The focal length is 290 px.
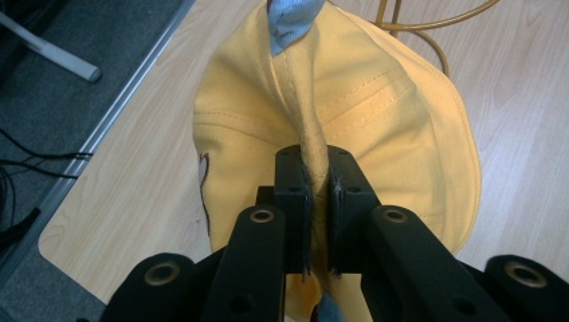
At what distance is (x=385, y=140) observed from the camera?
13.8 centimetres

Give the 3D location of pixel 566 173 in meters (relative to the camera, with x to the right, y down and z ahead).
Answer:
(0.308, 0.014, 0.315)

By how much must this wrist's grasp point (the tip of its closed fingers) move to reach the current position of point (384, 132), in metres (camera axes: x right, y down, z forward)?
(0.037, -0.021, 0.022)

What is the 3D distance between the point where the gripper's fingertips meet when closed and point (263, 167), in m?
0.032

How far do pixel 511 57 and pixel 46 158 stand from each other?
1511mm

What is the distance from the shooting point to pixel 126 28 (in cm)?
131.8

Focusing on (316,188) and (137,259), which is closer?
(316,188)

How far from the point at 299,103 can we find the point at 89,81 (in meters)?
1.454

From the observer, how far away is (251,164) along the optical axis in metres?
0.140

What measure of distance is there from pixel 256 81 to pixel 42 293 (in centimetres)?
132.6

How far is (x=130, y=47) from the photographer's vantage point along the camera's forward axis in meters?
1.283

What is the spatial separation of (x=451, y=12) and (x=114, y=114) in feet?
3.994

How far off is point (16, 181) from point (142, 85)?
1153 millimetres

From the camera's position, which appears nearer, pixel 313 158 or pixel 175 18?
pixel 313 158

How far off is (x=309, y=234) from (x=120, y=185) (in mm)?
398

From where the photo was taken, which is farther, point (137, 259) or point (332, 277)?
point (137, 259)

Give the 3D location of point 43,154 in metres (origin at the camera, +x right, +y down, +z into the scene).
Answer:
(-0.995, -0.026, 1.192)

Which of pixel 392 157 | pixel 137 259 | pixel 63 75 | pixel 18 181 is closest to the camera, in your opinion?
pixel 392 157

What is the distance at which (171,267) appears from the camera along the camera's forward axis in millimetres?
60

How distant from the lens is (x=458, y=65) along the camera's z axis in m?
0.373

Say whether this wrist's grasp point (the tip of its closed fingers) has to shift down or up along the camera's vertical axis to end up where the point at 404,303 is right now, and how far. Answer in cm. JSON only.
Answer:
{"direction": "down", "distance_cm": 2.0}

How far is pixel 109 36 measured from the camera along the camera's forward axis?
1.323 m

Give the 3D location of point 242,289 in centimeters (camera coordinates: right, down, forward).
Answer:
(-0.8, 2.3, 5.2)

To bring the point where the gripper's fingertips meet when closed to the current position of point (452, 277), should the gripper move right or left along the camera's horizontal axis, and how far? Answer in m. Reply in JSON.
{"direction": "right", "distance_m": 0.022}

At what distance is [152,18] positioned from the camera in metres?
1.312

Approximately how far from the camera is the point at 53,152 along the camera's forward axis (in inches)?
46.71

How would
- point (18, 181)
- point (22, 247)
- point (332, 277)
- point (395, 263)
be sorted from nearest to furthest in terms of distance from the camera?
point (395, 263)
point (332, 277)
point (22, 247)
point (18, 181)
